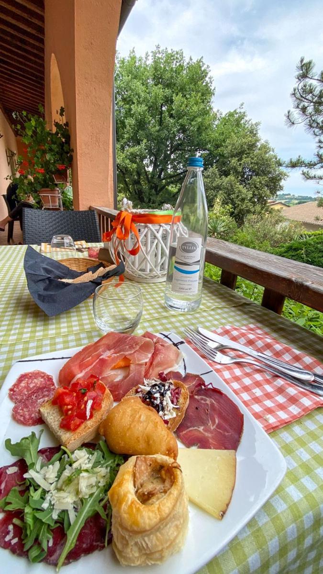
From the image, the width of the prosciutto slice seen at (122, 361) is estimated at 0.078 metres.
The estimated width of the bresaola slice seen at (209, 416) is 0.071 metres.
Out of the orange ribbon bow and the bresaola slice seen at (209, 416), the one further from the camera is the orange ribbon bow.
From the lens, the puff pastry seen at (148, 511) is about 0.247 metres away.
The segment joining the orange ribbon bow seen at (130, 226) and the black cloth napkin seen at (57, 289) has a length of 0.188 metres.
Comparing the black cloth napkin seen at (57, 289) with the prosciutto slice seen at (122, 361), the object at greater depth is the black cloth napkin.
